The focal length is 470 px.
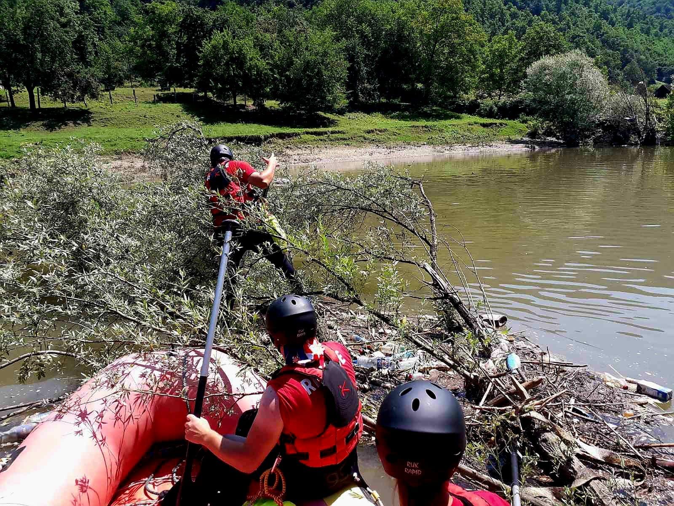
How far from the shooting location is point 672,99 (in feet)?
127

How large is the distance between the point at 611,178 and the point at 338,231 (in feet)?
68.0

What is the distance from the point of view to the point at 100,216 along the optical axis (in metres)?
6.97

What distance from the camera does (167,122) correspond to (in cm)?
4075

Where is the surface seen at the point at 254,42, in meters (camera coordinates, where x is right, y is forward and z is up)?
(-9.79, 55.41, 24.83)

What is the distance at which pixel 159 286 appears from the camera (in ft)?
18.6

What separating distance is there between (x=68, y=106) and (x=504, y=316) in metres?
49.6

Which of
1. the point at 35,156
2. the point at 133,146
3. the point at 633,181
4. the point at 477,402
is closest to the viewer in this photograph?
the point at 477,402

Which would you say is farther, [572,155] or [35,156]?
[572,155]

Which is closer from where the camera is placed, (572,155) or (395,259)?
(395,259)

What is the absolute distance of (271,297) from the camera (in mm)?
5129

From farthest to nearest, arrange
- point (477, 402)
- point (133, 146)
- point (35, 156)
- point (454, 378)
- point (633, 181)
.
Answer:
point (133, 146)
point (633, 181)
point (35, 156)
point (454, 378)
point (477, 402)

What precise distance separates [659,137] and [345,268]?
4663cm

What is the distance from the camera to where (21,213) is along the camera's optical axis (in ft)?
22.6

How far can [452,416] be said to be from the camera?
1.60m

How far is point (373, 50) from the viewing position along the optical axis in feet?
220

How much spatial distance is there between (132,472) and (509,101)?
63.1 metres

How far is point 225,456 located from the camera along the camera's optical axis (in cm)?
252

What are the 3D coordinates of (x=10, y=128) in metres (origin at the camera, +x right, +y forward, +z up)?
(-25.93, 37.19, 9.88)

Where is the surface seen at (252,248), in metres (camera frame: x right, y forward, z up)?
(-0.96, 5.29, 0.05)

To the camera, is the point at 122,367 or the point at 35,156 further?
the point at 35,156

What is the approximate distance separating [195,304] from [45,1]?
162 feet

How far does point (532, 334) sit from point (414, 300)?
2.20m
